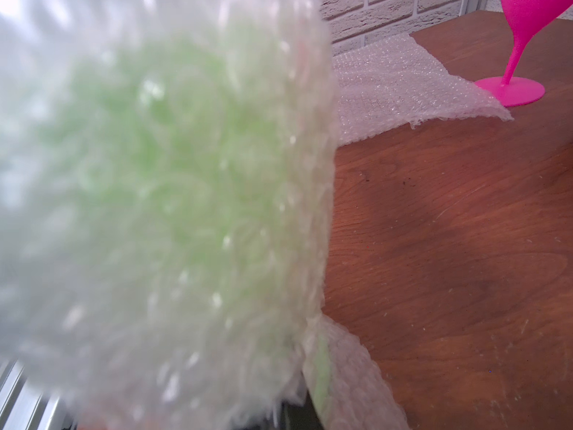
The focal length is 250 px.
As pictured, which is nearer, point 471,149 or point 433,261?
point 433,261

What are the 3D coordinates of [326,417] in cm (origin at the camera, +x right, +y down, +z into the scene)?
(2.0, 9.5, 12.5)

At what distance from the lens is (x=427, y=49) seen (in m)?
0.386

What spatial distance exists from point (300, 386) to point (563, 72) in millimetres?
409

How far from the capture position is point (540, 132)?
0.231m

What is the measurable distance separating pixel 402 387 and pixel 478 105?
0.279m

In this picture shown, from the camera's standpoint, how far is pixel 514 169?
8.29 inches

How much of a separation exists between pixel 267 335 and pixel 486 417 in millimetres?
128

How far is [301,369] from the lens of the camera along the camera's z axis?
0.220 feet

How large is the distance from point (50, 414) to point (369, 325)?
8.99 inches

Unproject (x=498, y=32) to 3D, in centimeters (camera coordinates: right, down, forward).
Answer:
(31.3, -25.1, 37.4)

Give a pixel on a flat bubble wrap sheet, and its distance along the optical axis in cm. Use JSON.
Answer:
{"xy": [403, 83], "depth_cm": 33.1}

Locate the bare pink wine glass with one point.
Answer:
(519, 53)

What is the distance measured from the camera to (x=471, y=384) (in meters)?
0.129

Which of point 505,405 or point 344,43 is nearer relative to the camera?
point 505,405

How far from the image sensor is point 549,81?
274mm

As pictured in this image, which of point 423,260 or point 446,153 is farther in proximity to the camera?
point 446,153

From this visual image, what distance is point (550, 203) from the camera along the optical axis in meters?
0.184

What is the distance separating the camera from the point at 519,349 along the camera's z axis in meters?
0.134
